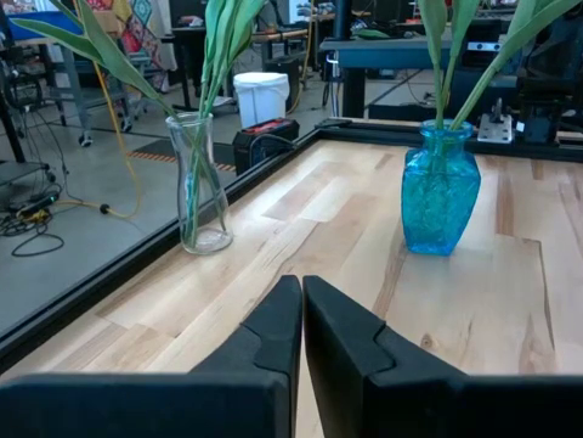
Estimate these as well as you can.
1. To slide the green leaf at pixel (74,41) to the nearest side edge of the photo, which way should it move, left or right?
left
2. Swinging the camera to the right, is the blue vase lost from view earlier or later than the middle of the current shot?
later
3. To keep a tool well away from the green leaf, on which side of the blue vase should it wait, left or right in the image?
right
